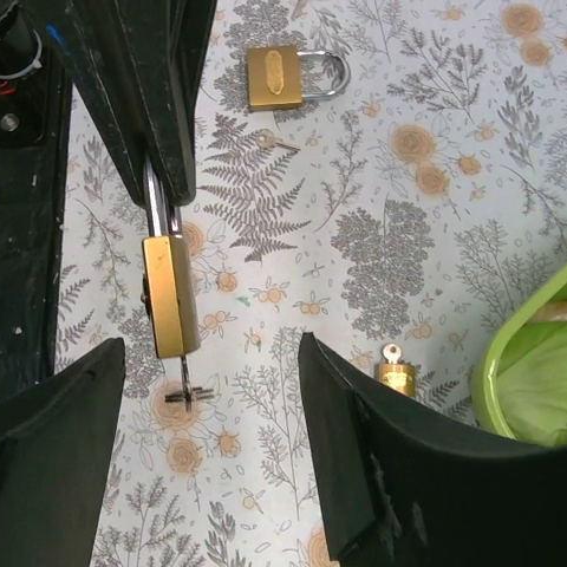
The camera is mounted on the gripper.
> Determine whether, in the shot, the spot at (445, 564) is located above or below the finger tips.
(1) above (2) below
2
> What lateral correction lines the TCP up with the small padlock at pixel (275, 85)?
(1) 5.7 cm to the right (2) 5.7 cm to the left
1
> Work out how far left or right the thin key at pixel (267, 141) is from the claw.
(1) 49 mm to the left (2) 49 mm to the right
2
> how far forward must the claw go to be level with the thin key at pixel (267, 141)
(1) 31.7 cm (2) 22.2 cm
1
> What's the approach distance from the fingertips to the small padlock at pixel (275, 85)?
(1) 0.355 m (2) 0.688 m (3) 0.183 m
1
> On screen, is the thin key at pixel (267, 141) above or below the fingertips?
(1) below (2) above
2
